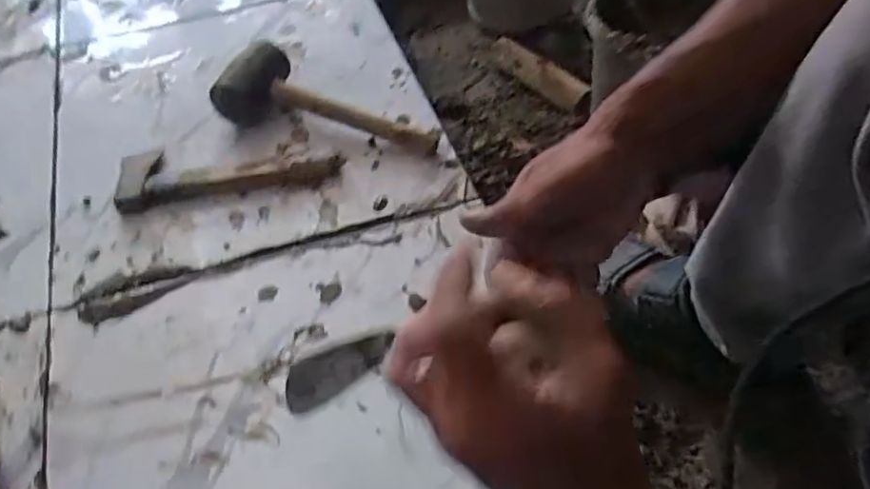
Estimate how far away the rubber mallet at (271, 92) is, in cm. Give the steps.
Edge pixels: (241, 51), (431, 155)
Real span parallel to the image plane ~ 27.5 cm
Apparent span = sqrt((431 - 241)**2 + (155 - 51)**2) = 217 px
Focal length ~ 600 px
Distance from the camera = focal length * real span / apparent span = 600 * 27.5 / 217 = 76.0 cm
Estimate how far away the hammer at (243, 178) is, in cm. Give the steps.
Edge pixels: (114, 196), (344, 160)
Real span parallel to the image plane ~ 28.9 cm
Apparent span = sqrt((344 - 114)**2 + (196 - 160)**2) = 233 px
Distance from the camera = focal length * real span / apparent span = 600 * 28.9 / 233 = 74.4 cm
